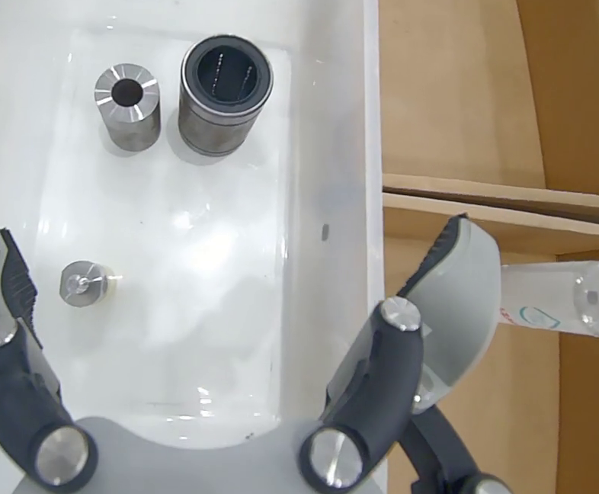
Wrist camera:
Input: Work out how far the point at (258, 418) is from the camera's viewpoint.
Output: Roughly 25 centimetres from the viewpoint.
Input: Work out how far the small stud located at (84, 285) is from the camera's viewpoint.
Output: Roughly 18 centimetres from the viewpoint.
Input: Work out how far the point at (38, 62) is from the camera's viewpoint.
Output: Roughly 20 centimetres from the viewpoint.
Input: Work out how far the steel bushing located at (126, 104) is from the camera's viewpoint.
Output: Roughly 20 centimetres from the viewpoint.
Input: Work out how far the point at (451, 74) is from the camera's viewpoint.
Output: Roughly 32 centimetres from the viewpoint.
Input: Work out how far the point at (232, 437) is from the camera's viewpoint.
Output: Roughly 24 centimetres from the viewpoint.
